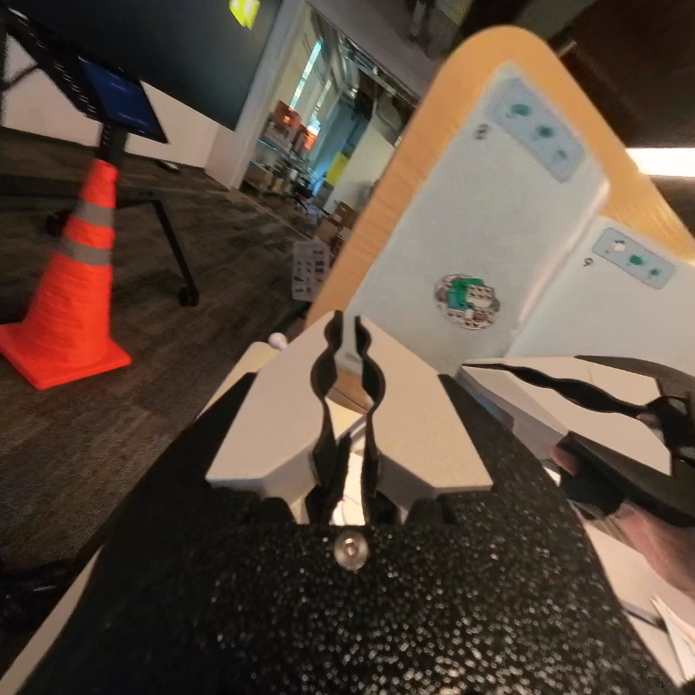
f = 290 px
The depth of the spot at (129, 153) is 299.6 cm.
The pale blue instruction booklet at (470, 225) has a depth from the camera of 16.6 cm.
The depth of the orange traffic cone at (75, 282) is 89.2 cm.
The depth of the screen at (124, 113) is 83.5 cm.
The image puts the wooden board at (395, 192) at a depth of 15.8 cm.
